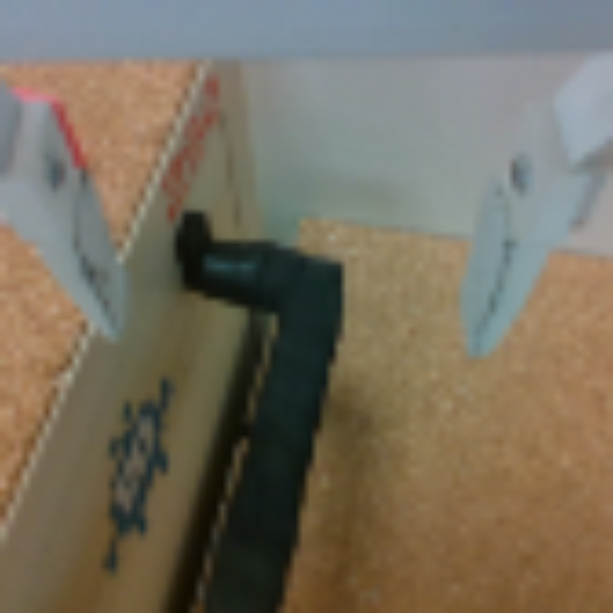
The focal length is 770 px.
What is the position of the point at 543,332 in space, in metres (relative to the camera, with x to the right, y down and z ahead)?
(0.155, 0.017, 0.519)

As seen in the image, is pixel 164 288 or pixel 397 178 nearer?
pixel 164 288

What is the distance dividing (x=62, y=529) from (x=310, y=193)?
1.149 feet

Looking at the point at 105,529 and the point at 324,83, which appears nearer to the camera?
the point at 105,529

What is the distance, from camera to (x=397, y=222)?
57.5 cm

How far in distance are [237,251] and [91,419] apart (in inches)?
4.49

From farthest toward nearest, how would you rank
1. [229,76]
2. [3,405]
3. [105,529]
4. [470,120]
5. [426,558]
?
[470,120], [426,558], [229,76], [105,529], [3,405]

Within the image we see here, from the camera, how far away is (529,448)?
1.548 ft

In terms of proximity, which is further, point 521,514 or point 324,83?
point 324,83

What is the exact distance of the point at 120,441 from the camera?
324mm

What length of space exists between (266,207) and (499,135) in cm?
18.6

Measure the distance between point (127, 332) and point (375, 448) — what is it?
0.701ft

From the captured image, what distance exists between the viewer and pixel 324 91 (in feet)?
1.676

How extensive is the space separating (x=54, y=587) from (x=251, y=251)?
166mm

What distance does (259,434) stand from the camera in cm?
31.5

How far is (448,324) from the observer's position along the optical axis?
0.523m

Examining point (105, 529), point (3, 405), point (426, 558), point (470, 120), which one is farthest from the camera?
point (470, 120)

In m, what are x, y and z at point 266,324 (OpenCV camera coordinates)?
(-0.034, 0.013, 0.555)

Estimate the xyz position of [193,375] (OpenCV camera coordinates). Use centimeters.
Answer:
(-6.5, 3.7, 41.2)

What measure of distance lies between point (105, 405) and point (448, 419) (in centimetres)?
24.9

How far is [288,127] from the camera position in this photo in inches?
21.20

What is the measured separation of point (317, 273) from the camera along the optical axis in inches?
14.13

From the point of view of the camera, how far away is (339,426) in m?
0.482
